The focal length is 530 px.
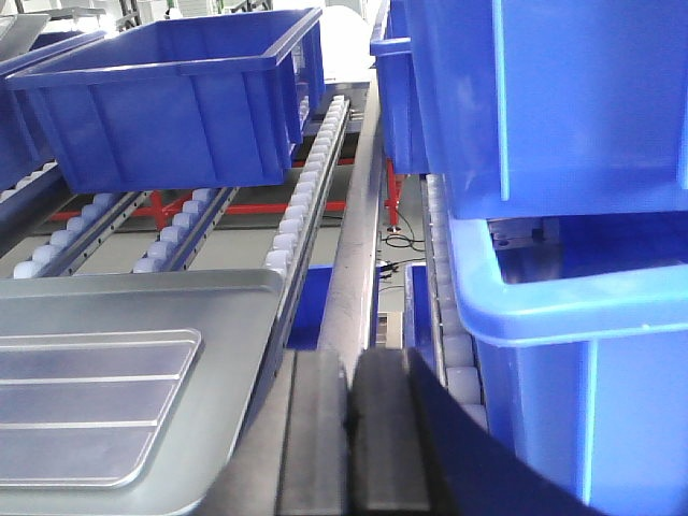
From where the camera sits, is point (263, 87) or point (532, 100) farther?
point (263, 87)

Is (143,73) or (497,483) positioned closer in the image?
(497,483)

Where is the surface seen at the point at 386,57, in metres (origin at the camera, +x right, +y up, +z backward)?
(0.046, 0.202, -0.588)

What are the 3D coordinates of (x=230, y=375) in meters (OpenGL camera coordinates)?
(-0.080, -0.096, -0.373)

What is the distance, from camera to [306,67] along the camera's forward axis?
94.0 cm

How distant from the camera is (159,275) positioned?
0.502 metres

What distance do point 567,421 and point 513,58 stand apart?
14.9 centimetres

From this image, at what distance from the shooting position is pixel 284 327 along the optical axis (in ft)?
1.456

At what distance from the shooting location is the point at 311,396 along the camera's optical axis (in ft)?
0.299

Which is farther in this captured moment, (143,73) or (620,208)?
(143,73)

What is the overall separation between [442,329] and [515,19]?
12.77 inches

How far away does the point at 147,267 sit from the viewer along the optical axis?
574 millimetres

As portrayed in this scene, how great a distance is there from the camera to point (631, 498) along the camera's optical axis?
23.9 cm

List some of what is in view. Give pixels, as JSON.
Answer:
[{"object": "blue bin", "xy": [570, 215]}]

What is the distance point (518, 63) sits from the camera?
0.209m

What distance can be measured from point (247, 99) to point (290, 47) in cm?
8.5

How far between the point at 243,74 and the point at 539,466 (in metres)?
0.535

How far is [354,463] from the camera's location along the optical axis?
7.9 cm
